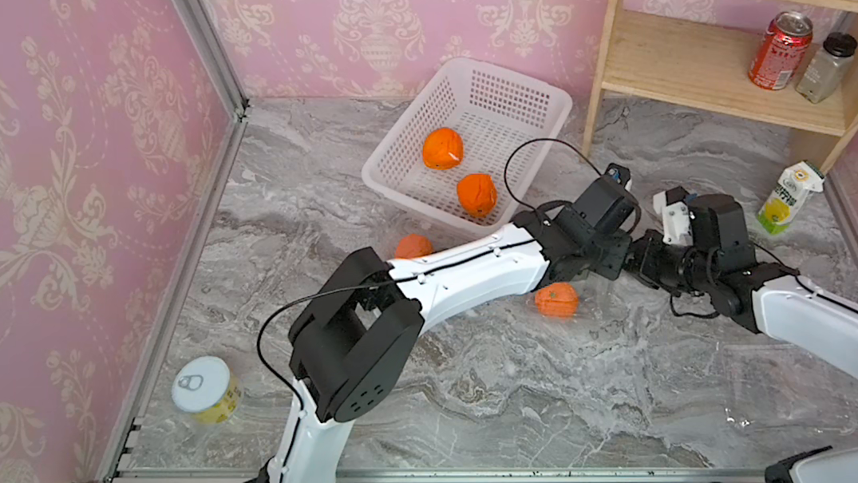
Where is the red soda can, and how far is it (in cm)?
(776, 61), 89.8 cm
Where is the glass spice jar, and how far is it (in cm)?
(823, 76), 89.0 cm
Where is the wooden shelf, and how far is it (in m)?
(694, 63), 0.994 m
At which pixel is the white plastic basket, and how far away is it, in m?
(505, 119), 1.186 m
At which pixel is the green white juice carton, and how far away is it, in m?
(776, 215), 0.989 m
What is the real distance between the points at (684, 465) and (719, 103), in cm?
52.9
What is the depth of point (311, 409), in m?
0.536
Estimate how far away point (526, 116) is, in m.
1.157
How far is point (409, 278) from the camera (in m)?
0.526
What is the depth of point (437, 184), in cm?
109.3
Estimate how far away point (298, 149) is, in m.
1.152
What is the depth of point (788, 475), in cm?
65.4
